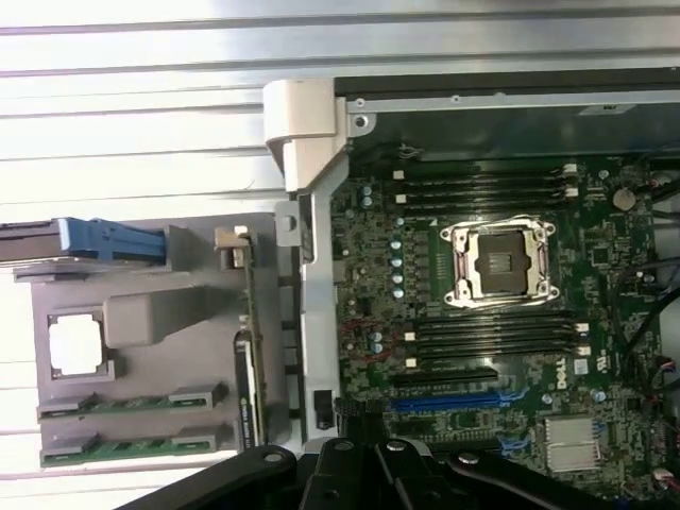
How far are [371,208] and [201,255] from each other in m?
0.15

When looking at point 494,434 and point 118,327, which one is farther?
point 494,434

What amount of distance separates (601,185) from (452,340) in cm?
19.3

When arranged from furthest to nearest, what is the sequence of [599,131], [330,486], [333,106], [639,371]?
1. [639,371]
2. [599,131]
3. [333,106]
4. [330,486]

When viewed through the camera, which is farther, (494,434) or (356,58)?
(356,58)

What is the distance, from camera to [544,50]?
0.39 meters

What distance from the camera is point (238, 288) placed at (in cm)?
37.0

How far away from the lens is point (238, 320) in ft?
1.21

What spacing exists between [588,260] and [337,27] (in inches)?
12.28

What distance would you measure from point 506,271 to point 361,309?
13.0cm

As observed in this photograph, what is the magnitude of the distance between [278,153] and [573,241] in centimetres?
27.7

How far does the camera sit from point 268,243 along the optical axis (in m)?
0.37

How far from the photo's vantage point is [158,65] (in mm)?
381

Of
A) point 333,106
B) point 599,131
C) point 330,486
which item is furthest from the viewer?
point 599,131

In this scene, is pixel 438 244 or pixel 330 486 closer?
pixel 330 486

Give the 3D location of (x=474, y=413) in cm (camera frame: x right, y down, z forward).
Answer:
(11.8, 13.4, 36.2)

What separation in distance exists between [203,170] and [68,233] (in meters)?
0.18

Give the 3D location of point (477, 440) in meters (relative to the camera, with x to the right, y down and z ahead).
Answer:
(0.121, 0.157, 0.362)

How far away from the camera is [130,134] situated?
37.9 cm

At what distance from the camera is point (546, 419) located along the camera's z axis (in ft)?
1.18

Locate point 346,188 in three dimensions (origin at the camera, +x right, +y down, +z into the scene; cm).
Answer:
(0.7, -6.2, 36.3)

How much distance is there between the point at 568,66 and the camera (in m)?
0.39

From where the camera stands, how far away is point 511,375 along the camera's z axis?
36.3cm
